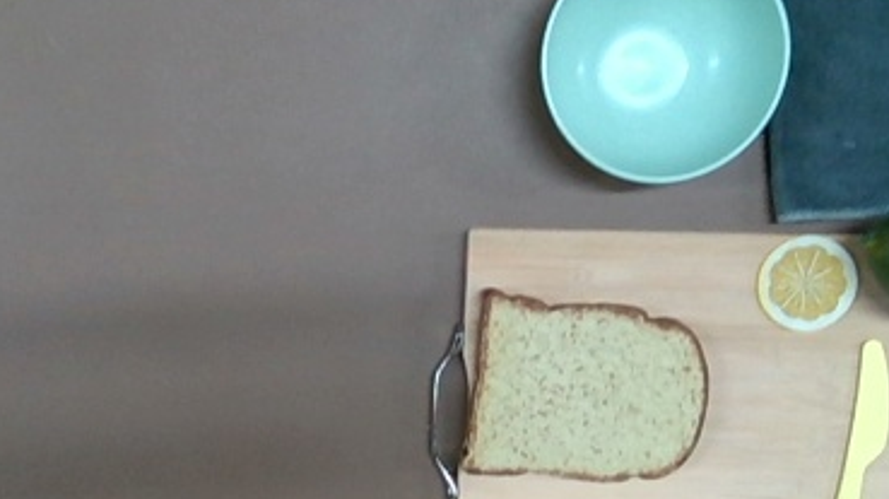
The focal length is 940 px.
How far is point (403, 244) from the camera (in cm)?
58.4
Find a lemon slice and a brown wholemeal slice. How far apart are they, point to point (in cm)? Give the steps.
Lemon slice: pixel (808, 278), depth ≈ 56.0 cm
Brown wholemeal slice: pixel (589, 386), depth ≈ 58.5 cm
Gap in the image plane ≈ 14.3 cm
Depth gap = 58.5 − 56.0 = 2.5 cm
Straight-line distance = √(gap in the image plane² + depth gap²) = √(14.3² + 2.5²) = 14.5 cm
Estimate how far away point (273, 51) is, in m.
0.566
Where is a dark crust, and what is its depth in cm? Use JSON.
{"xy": [492, 295], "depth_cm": 57.3}
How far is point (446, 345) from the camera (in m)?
0.593
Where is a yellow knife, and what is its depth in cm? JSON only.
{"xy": [873, 398], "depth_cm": 57.2}
